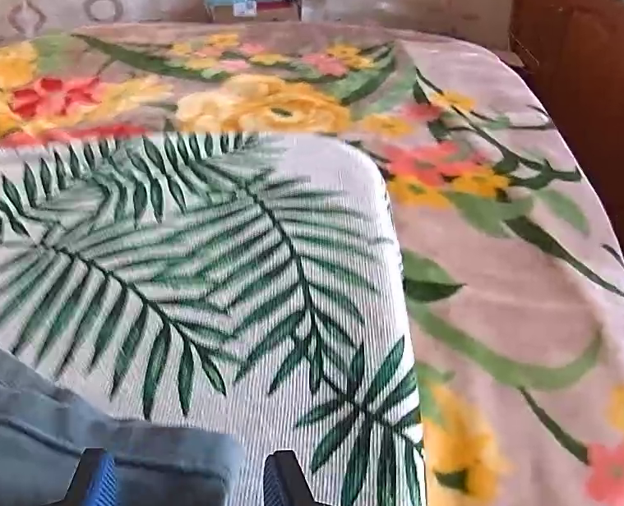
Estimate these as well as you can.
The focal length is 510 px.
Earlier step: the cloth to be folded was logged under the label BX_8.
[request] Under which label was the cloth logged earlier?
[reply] BX_8
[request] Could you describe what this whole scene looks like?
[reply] A surface is draped with a pinkish-beige cloth printed with yellow, red and pink flowers. On top of it lies a white, ribbed-looking item with green palm leaves, and a piece of blue fabric sits at the lower left between the gripper's dark fingertips. A patterned wall and some dark brown wood show in the background.
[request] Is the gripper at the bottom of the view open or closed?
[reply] Open
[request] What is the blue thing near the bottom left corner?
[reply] It is a piece of blue fabric that looks like denim, with a visible seam.
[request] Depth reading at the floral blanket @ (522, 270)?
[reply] The camera sees the floral blanket @ (522, 270) at a depth of 604 millimeters.
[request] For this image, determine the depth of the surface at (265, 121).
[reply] In camera coordinates, the surface at (265, 121) has a depth of 843 millimeters.
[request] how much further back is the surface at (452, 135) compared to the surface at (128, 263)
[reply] Seen from the camera, the surface at (452, 135) lies further off than the surface at (128, 263) by about 630 millimeters.
